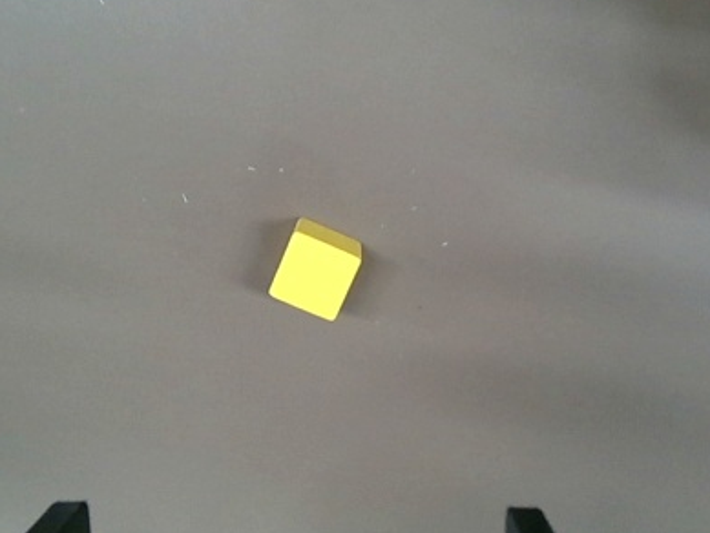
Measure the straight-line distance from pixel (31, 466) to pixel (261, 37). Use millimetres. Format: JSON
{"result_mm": 391}
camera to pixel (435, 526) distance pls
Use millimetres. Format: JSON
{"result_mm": 591}
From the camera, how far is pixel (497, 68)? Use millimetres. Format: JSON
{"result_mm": 487}
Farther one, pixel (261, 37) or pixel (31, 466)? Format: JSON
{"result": "pixel (31, 466)"}
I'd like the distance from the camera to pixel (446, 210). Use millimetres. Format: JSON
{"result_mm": 516}
